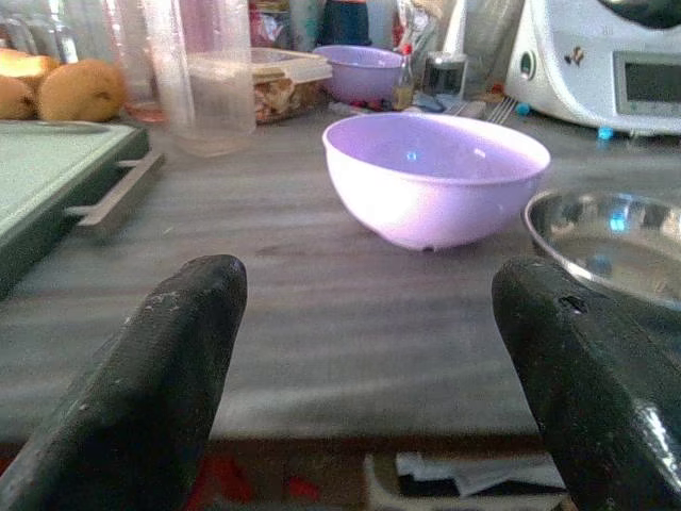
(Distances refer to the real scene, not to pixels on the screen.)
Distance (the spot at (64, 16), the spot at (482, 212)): 58.6 cm
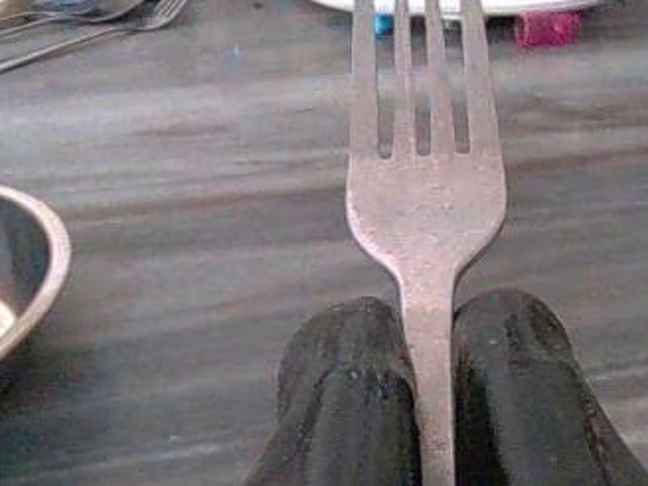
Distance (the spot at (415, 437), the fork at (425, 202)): 5.4 cm
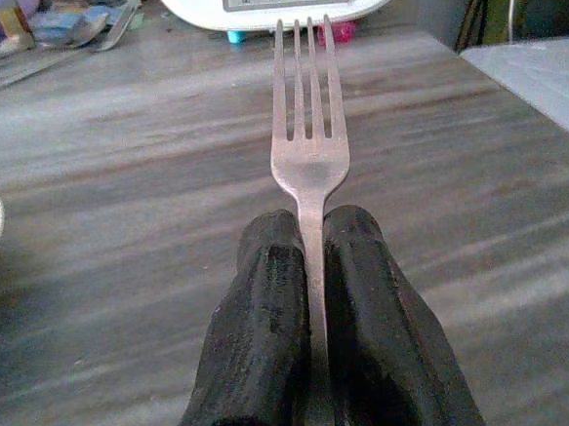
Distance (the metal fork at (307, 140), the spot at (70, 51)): 35.7 cm
